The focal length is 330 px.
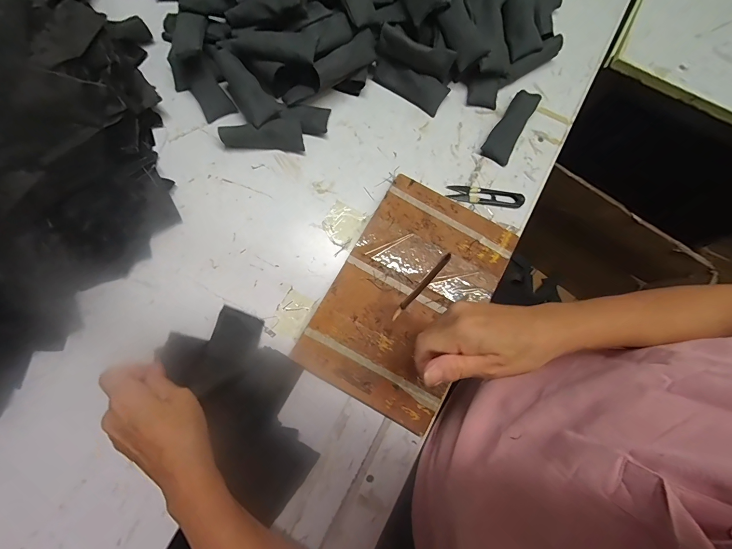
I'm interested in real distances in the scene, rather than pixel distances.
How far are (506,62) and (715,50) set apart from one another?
339 mm

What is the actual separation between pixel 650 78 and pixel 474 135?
286 mm

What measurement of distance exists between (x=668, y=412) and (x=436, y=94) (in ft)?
1.415

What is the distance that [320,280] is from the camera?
42.1cm

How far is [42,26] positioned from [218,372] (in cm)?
46.3

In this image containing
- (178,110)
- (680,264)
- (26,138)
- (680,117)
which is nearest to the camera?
(26,138)

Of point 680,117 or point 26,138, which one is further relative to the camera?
point 680,117

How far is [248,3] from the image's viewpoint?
41.9 cm

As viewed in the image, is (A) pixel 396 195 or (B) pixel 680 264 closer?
(A) pixel 396 195

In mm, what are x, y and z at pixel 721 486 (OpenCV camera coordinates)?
(181, 108, 171)

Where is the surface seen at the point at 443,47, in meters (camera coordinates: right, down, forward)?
(0.102, -0.299, 0.440)

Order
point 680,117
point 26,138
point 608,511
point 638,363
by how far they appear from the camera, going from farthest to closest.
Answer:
point 680,117
point 26,138
point 638,363
point 608,511

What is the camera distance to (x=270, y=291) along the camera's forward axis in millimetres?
417

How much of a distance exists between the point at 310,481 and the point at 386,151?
1.380 ft

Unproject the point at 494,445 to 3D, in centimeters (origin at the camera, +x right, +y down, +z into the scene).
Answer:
(12.4, 16.4, 32.1)

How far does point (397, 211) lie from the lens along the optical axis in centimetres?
43.1

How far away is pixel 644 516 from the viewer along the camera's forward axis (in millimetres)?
185

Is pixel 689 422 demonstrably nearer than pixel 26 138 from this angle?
Yes

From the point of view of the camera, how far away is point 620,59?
1.603 ft

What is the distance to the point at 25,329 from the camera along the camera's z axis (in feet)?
1.254

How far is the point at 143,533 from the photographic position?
359 millimetres

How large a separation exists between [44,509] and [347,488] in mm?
327

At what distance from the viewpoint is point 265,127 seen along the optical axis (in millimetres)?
439
